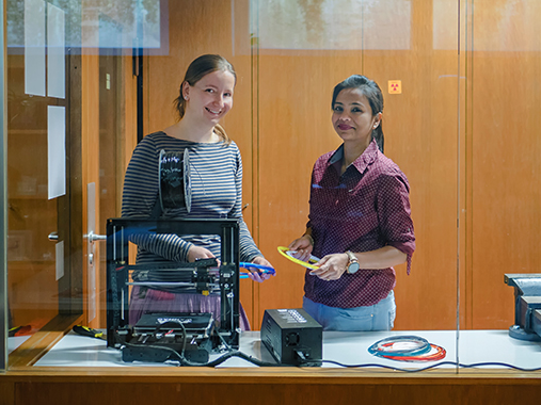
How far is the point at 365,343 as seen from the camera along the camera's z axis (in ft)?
6.07

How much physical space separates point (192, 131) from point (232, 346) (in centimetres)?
62

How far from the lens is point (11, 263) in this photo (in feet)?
5.99

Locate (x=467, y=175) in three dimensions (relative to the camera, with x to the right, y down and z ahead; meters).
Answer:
(0.57, -0.08, 1.88)

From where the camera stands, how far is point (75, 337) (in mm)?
1918

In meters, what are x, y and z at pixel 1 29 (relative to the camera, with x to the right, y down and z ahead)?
(-0.71, -0.46, 1.77)

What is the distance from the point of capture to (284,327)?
5.75 feet

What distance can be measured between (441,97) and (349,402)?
2.85 feet

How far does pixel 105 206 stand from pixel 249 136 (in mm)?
465

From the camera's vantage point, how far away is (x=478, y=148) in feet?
6.23

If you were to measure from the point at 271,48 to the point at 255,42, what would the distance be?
5cm

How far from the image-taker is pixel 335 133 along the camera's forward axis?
1891mm

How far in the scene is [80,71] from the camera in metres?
1.95

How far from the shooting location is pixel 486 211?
1.89m

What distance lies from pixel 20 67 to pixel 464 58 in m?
1.23

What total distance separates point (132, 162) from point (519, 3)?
1.18 metres

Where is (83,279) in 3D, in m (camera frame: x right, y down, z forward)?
(-0.55, 0.23, 1.94)

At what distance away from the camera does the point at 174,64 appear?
189 cm
